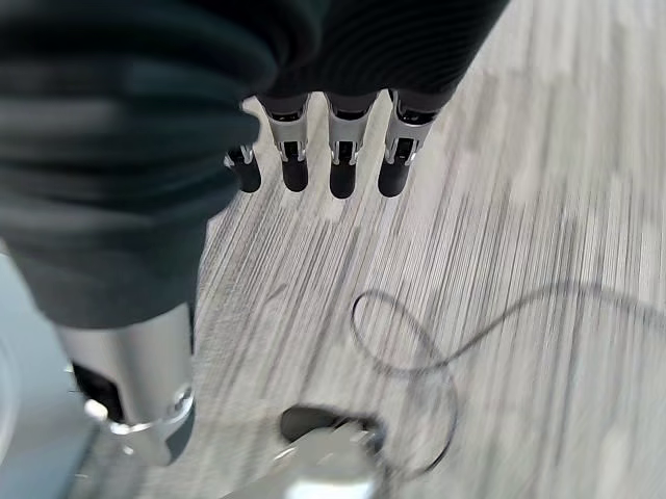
<question>Under 20cm from the camera, point (395,82)?
1) No
2) Yes</question>
<answer>2</answer>
<question>Compared with point (402,183), is point (429,356) farther from the camera?
1) Yes
2) No</question>
<answer>1</answer>
<question>Taking depth into account, what's the distance between point (429,356) and point (447,163)?
1) 93.4cm
2) 62.0cm
3) 41.1cm
4) 27.3cm</question>
<answer>3</answer>
<question>Kindly provide the distance between point (356,387) and point (395,82).
1) 107.4cm
2) 57.0cm</question>
<answer>2</answer>
<question>Can you tell if point (356,387) is more than 100cm away from the camera?
1) No
2) Yes</question>
<answer>1</answer>
<question>camera to point (447,163) distance pls
1) 35.7cm
2) 71.4cm
3) 50.5cm</question>
<answer>2</answer>
<question>Work out how far point (265,324) is from the camera's viewpoint.
1) 117.2cm
2) 64.0cm</question>
<answer>2</answer>
